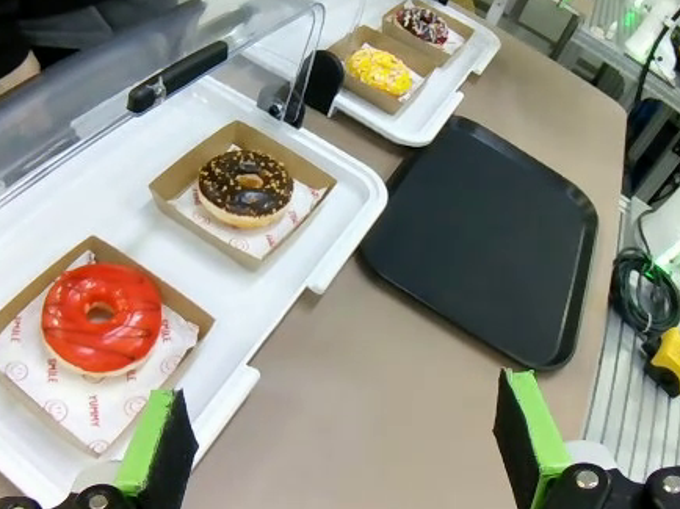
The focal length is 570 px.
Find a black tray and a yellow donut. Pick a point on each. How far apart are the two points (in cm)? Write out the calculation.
Black tray: at (484, 234), depth ≈ 64.1 cm
Yellow donut: at (379, 69), depth ≈ 75.1 cm
Difference across the image ≈ 24.7 cm
Depth difference = 75.1 - 64.1 = 11.0 cm
Distance = √(difference across the image² + depth difference²) = √(24.7² + 11.0²) = 27.0 cm
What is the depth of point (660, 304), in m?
0.86
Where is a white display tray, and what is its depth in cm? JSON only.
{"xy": [97, 194], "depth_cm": 52.1}
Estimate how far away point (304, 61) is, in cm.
57.7
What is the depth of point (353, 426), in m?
0.44
